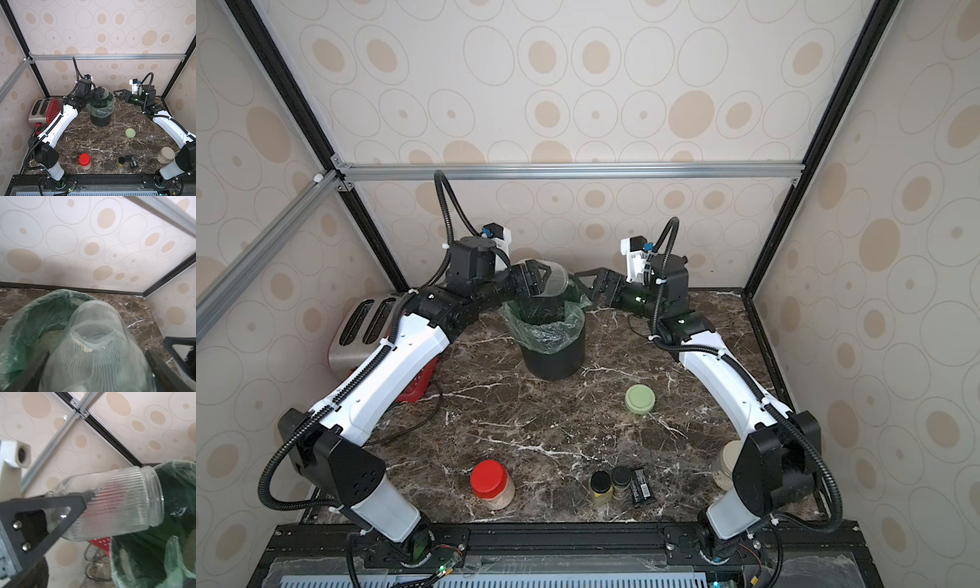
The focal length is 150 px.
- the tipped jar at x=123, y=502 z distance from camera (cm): 17.1
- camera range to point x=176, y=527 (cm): 35.7
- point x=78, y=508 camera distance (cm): 16.5
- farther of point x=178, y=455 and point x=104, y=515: point x=178, y=455
